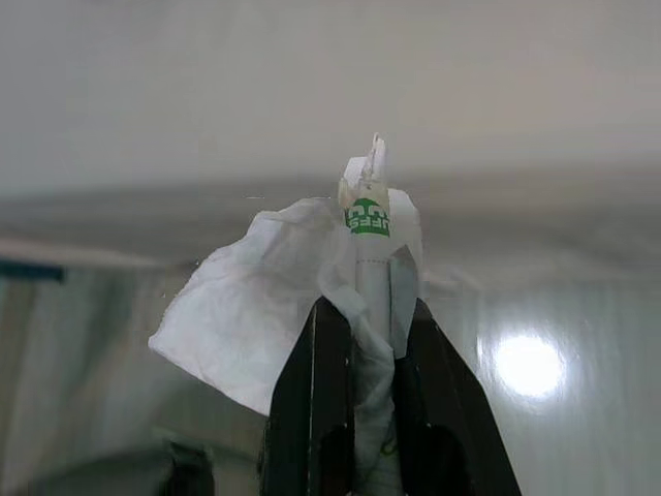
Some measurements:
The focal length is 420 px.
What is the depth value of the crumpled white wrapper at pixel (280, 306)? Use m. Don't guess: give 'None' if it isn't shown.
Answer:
Approx. 0.110 metres.
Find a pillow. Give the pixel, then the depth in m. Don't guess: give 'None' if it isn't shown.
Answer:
None
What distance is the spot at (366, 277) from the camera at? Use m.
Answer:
Approx. 0.088 metres.
